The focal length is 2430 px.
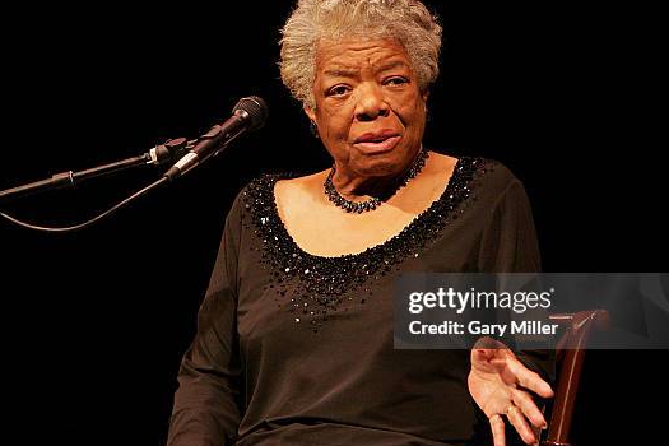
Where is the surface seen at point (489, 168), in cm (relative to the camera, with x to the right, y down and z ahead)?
(34, -12, 533)

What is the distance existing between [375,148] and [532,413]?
125 cm

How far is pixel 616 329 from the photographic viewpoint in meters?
5.42

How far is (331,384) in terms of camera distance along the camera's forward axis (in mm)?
5082

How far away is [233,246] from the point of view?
5.69 meters

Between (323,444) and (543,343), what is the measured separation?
0.49 meters

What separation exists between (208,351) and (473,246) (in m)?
0.78

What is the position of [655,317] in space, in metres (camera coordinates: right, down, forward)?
(0.72, 0.21, 5.43)

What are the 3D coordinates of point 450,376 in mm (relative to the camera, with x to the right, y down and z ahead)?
(241, 319, 5052)

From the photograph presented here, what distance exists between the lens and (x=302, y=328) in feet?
17.1

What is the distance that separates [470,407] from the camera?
16.5 feet

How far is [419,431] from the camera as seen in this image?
492 centimetres

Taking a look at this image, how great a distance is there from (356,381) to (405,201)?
0.57m

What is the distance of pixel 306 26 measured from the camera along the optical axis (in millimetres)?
5422

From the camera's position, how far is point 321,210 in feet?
18.3

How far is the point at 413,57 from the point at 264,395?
81 centimetres

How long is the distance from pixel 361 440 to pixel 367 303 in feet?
1.16

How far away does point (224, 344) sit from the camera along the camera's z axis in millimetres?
5581
